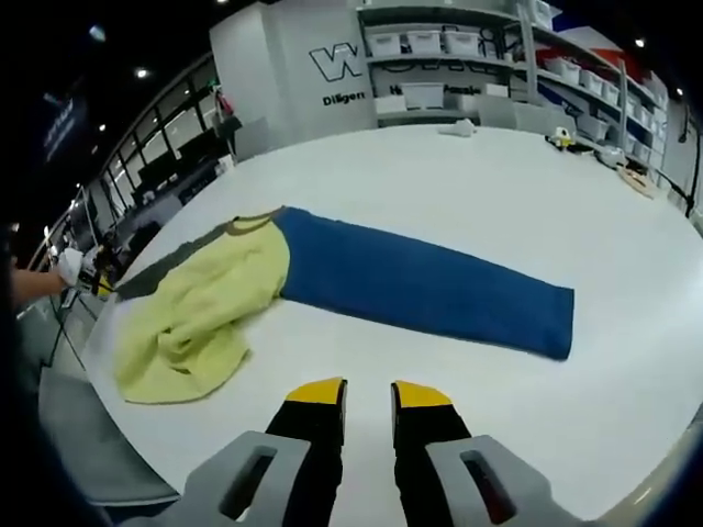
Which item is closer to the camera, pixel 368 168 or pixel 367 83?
pixel 368 168

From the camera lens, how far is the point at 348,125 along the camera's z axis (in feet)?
7.319

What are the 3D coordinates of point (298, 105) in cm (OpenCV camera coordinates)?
(-74.6, -191.1, 204.1)

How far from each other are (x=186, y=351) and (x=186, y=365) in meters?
0.015

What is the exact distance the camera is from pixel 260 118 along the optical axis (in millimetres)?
1946

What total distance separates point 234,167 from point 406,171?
3.178 feet

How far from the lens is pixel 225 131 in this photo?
1.896 meters

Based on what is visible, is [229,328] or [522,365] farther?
[229,328]

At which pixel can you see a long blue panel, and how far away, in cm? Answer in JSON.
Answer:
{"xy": [424, 284], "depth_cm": 22.4}

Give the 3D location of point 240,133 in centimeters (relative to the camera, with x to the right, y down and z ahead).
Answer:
(-134.1, -153.1, 190.4)

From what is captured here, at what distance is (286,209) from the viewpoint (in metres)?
0.397

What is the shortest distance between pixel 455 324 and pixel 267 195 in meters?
0.494

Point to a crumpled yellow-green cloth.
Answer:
(202,313)

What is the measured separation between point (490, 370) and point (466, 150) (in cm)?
58.3

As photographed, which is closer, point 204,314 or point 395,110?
point 204,314

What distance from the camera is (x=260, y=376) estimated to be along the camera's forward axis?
184 millimetres

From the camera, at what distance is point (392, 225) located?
311 mm

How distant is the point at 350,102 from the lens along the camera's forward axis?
6.695 feet

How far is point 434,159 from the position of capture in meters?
0.489
